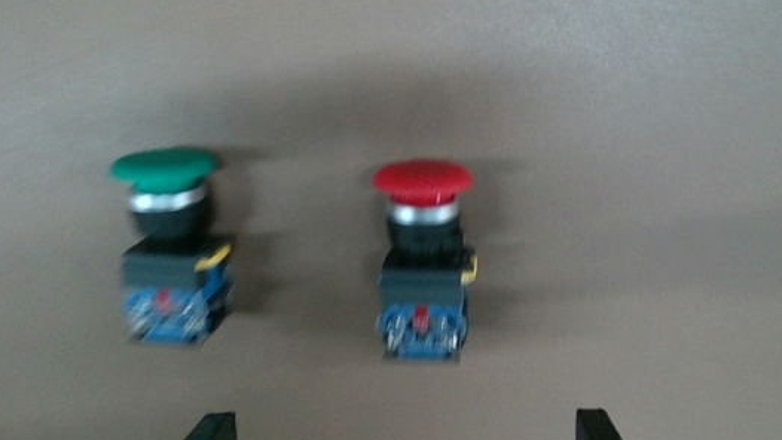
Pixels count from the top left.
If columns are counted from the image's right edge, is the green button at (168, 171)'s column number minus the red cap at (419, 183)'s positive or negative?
Positive
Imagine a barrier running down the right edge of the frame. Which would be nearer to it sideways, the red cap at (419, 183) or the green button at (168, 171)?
The red cap
